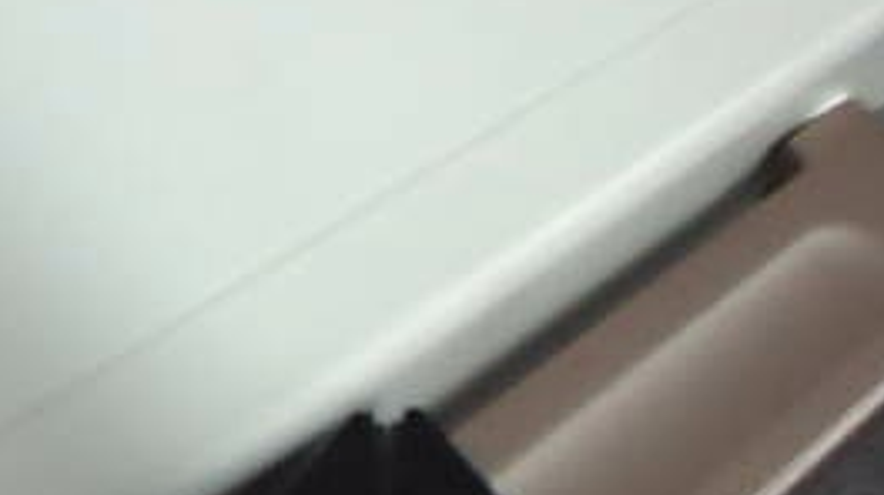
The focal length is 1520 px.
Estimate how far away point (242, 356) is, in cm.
12.3
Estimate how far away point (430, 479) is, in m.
0.106
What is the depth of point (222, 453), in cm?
11.9
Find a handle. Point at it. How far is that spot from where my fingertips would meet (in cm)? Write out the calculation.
Where the fingertips would meet: at (402, 453), depth ≈ 12.3 cm
Handle: at (765, 339), depth ≈ 14.7 cm
Ahead = object depth − fingertip depth = 14.7 − 12.3 = 2.4 cm
Right of the fingertips ≈ 3.5 cm
Down from the fingertips ≈ -0.5 cm
Straight-line distance = √(ahead² + right² + down²) = √(2.4² + 3.5² + (-0.5)²) = 4.3 cm
